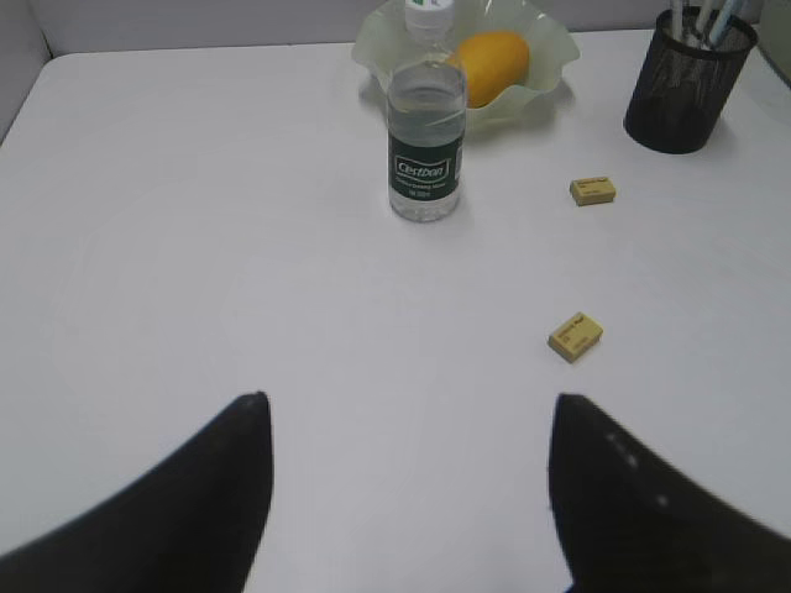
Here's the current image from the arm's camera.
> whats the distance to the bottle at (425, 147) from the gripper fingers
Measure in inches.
About 13.2in straight-line.
